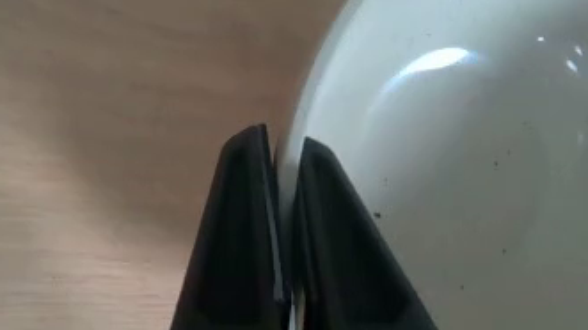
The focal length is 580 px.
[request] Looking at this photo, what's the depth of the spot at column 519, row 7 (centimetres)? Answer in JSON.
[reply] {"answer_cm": 14.6}
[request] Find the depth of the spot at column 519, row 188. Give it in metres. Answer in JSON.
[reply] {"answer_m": 0.164}
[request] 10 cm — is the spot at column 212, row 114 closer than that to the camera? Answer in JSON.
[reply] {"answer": false}
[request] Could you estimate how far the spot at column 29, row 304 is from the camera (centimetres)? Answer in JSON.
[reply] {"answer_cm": 13.0}
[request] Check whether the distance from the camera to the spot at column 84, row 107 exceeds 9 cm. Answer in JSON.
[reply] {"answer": true}
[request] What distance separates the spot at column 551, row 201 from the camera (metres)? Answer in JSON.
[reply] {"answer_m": 0.165}
